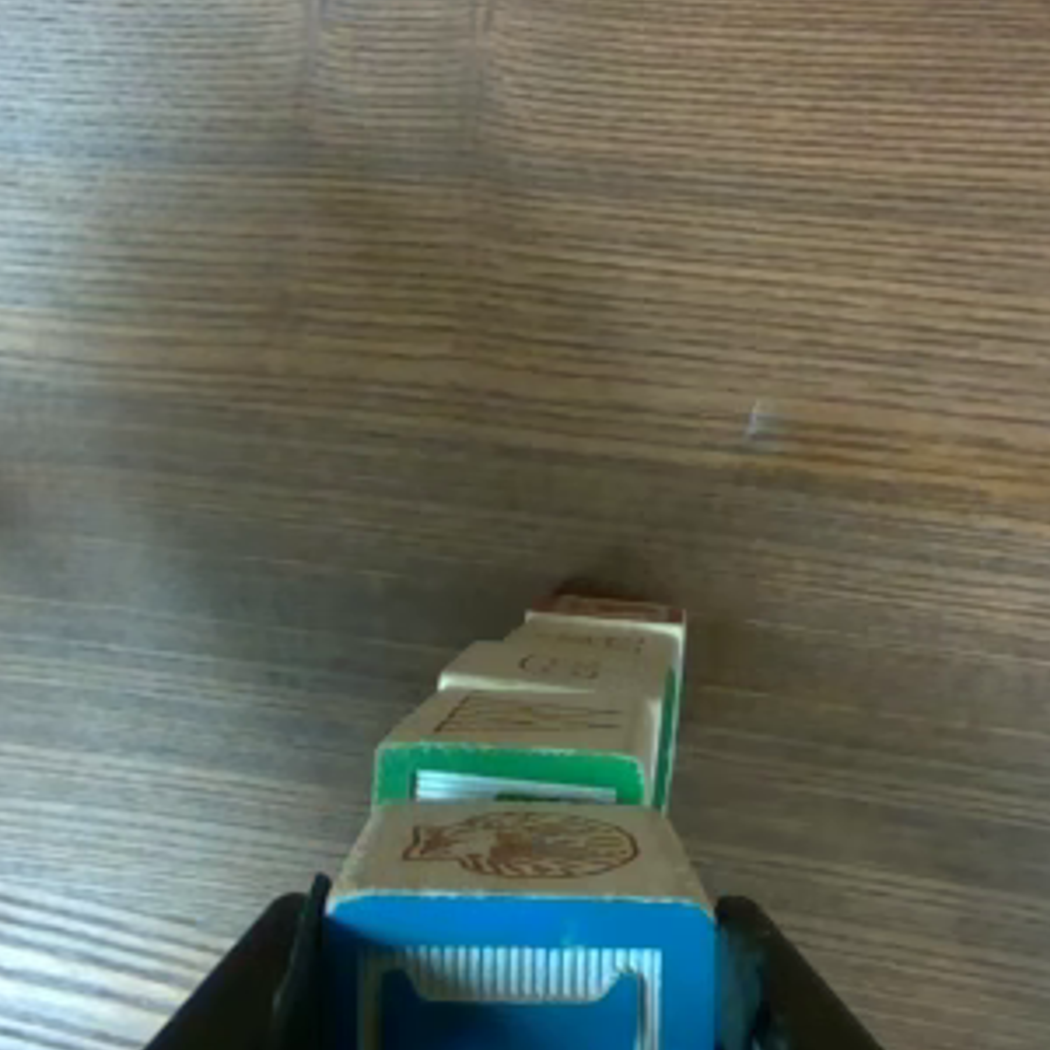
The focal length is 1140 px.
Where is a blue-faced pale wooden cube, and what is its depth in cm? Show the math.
Pixel: (519, 943)
Opposite edges: (330, 985), (715, 985)
Size in pixels = 715 - 330 = 385 px
Actual size ≈ 2.8 cm
Distance from the camera = focal length * actual size / size in pixels = 1140 * 2.8 / 385 = 8.3 cm
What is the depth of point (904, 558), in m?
0.231
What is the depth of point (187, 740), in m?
0.257
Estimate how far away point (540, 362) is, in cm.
24.0
